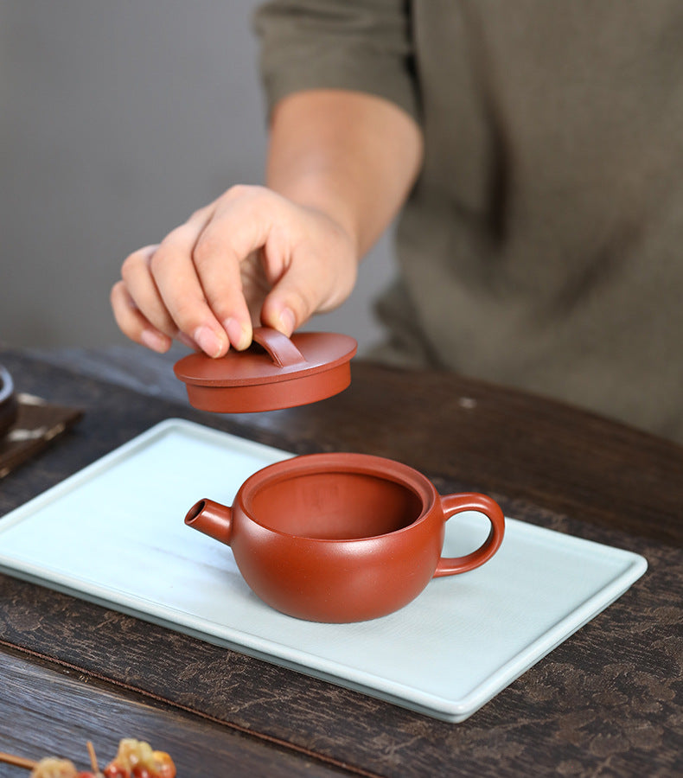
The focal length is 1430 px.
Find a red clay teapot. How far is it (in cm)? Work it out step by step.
Location: (341, 533)
Edges: (185, 520), (501, 536)
Size in the image = √((501 − 185)² + (536 − 520)²) = 316 px
Actual size ≈ 13.3 cm
Distance from the camera = focal length × actual size / size in the image = 1430 × 13.3 / 316 = 60.2 cm
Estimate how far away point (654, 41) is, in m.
0.900
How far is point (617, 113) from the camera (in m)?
0.932
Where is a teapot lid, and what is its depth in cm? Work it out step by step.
Location: (270, 372)
Edges: (187, 385), (354, 353)
Size in the image = √((354 − 187)² + (385 − 353)²) = 170 px
Actual size ≈ 7.3 cm
Distance from the camera = focal length × actual size / size in the image = 1430 × 7.3 / 170 = 61.4 cm
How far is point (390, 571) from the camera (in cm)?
57.6
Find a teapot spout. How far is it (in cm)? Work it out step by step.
Location: (211, 519)
Edges: (190, 508), (231, 532)
Size in the image = √((231 − 190)² + (532 − 508)²) = 48 px
Actual size ≈ 2.0 cm
Distance from the camera = focal length × actual size / size in the image = 1430 × 2.0 / 48 = 59.6 cm
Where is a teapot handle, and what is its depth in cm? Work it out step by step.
Location: (488, 544)
Edges: (462, 571), (481, 494)
Size in the image = √((481 − 462)² + (571 − 494)²) = 79 px
Actual size ≈ 3.4 cm
Distance from the camera = focal length × actual size / size in the image = 1430 × 3.4 / 79 = 61.5 cm
